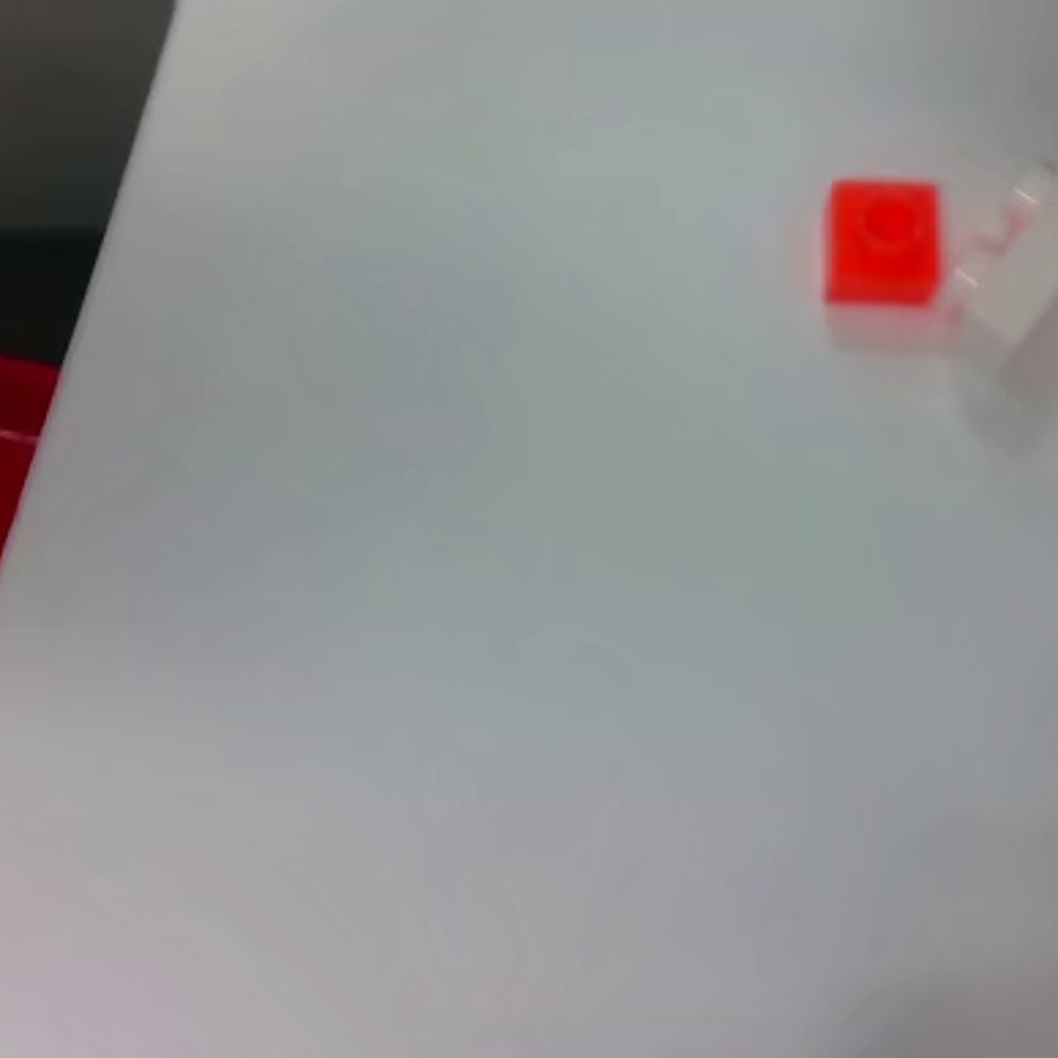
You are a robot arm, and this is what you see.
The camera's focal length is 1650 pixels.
Looking at the picture, what's the actual width of the red block near (884,241), in cm? 1.6 centimeters
What's the distance from my viewpoint to the red block near (884,241), in cm? 23.4 centimeters
